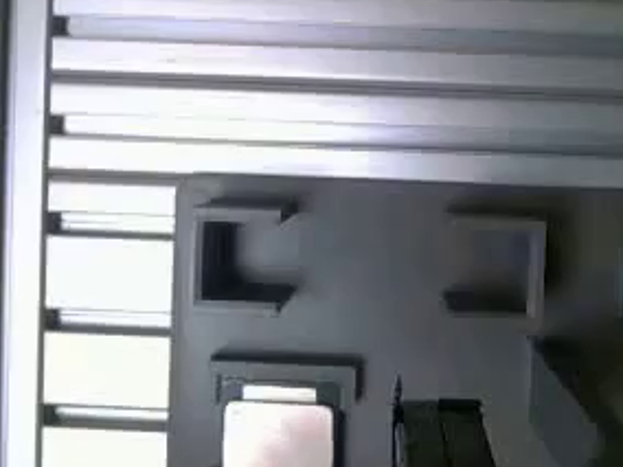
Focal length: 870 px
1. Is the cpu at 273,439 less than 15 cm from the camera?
nope
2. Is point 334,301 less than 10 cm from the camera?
nope
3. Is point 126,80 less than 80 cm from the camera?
yep
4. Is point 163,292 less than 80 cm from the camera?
yep
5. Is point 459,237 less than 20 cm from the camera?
nope
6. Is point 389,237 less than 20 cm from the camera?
nope
